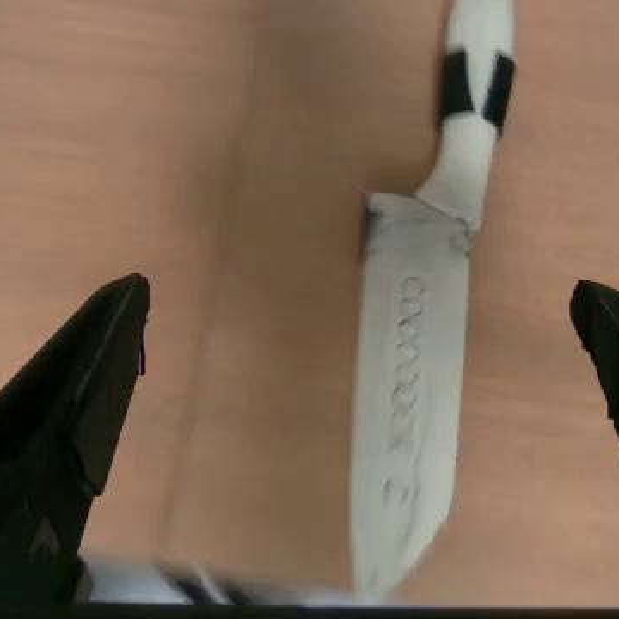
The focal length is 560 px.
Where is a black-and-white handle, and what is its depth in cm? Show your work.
Pixel: (480, 61)
Endpoints: (442, 105), (504, 117)
Size in the image = √((504 - 442)² + (117 - 105)²) = 63 px
Real size ≈ 3.0 cm
Depth = focal length · real size / size in the image = 560 · 3.0 / 63 = 26.7 cm
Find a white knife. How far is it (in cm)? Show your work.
Pixel: (422, 226)
Endpoints: (362, 288), (466, 303)
Size in the image = √((466 - 362)² + (303 - 288)²) = 105 px
Real size ≈ 4.7 cm
Depth = focal length · real size / size in the image = 560 · 4.7 / 105 = 25.1 cm
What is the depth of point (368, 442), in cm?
24.3
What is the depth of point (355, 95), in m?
0.286
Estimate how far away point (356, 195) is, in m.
0.274
